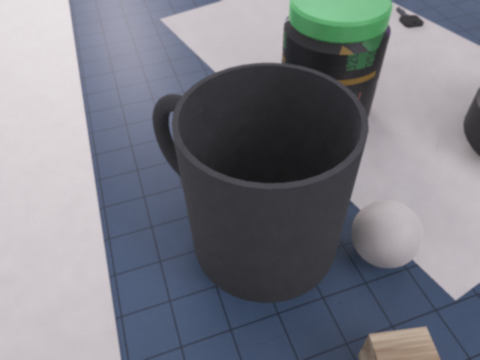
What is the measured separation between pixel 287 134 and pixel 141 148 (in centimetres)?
12.9

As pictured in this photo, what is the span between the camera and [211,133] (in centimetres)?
24.3

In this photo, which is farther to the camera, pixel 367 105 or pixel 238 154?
pixel 367 105

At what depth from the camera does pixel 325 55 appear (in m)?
0.28

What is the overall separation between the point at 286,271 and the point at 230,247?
0.112 ft

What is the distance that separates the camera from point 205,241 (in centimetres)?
21.7

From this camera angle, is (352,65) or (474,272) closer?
(474,272)

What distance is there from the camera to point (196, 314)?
235 mm

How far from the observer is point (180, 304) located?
24.0 cm

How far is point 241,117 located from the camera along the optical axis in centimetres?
24.8

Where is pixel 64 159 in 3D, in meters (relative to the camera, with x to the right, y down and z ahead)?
(-0.553, -0.065, 1.309)

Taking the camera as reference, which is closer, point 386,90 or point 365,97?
point 365,97

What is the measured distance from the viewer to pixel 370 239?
0.23m

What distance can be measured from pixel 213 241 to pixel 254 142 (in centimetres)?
8.2

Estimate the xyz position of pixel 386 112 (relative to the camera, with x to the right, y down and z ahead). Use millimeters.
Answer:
(124, -57, 352)

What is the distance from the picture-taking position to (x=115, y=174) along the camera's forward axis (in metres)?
0.31

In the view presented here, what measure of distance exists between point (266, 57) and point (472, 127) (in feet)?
0.65
